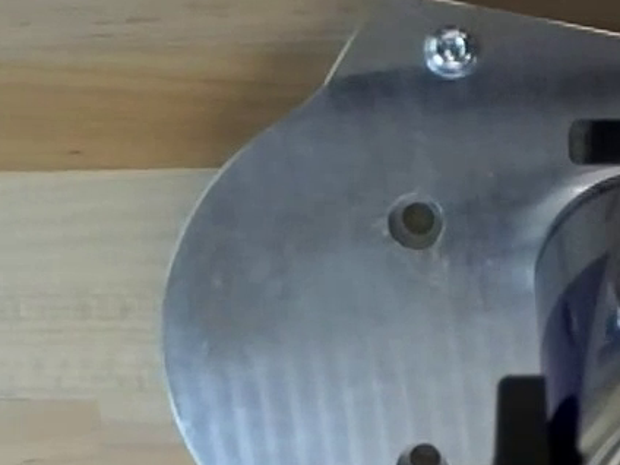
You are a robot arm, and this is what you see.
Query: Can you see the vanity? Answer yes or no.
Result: No.
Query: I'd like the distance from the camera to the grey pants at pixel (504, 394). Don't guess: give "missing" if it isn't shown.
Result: missing
Query: How far away does the spot at (478, 222) sit from the point where this was shot?
Result: 28.6 cm.
Query: What's the camera's distance to the spot at (341, 437)?
Result: 30.2 cm.
Query: Give a pixel on the metal plate, and its distance along the optical axis in centimetres. Don't guess: give "missing" if it isn't shown.
Result: (307, 315), 29.9 cm
